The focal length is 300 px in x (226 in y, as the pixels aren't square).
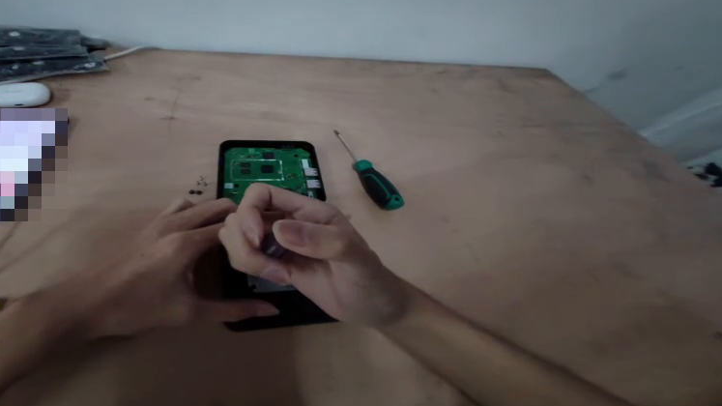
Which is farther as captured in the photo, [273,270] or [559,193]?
[559,193]

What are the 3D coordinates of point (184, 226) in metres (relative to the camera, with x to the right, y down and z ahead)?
(-0.126, 0.025, 0.203)

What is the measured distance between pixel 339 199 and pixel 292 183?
5.7 centimetres

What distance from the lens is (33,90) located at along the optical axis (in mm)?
247

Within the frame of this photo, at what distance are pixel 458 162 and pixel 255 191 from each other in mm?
331

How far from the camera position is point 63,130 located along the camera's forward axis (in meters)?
0.265

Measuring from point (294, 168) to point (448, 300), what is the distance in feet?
0.709

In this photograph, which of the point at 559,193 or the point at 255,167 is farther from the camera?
the point at 559,193

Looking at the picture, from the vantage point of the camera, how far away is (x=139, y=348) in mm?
212

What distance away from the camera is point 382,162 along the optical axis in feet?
1.306

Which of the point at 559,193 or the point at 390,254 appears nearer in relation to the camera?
the point at 390,254

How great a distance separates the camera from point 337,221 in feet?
0.666

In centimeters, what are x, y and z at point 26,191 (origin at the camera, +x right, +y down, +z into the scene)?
(-36.4, -0.8, 25.4)

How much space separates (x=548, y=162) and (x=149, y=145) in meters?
0.531

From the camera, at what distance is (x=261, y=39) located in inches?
16.47

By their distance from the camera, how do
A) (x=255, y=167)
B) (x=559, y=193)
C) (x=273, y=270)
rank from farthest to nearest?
(x=559, y=193), (x=255, y=167), (x=273, y=270)

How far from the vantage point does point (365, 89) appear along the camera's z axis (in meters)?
0.474

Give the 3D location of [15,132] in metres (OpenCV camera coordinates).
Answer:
(-0.359, -0.090, 0.226)

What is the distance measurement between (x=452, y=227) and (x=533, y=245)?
85 mm

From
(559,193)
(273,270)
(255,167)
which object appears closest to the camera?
(273,270)

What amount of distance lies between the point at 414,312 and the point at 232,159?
240 millimetres

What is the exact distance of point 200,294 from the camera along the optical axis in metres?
0.217

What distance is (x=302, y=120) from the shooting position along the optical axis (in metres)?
0.389
